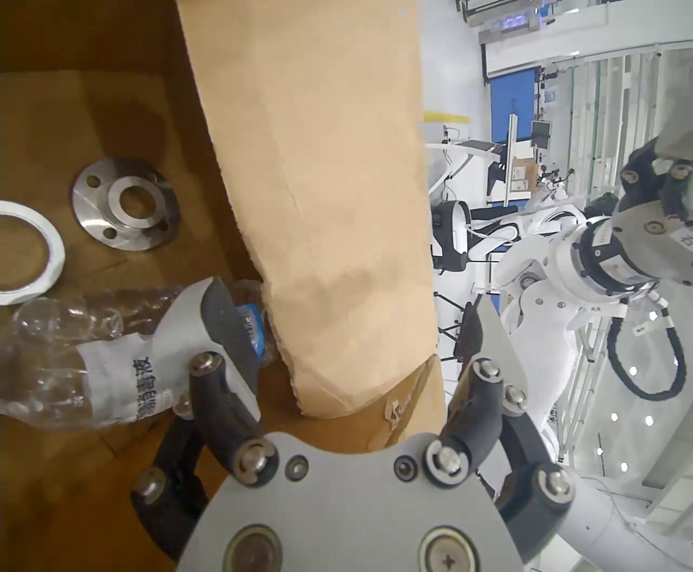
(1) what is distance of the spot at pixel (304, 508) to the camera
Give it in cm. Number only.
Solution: 5.4
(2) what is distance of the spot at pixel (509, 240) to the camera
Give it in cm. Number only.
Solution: 236.7
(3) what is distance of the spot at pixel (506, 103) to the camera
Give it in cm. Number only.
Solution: 507.5
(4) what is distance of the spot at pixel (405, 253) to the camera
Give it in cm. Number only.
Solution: 16.0
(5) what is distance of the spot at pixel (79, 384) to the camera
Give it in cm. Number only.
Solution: 11.1
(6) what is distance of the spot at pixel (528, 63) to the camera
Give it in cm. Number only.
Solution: 449.0
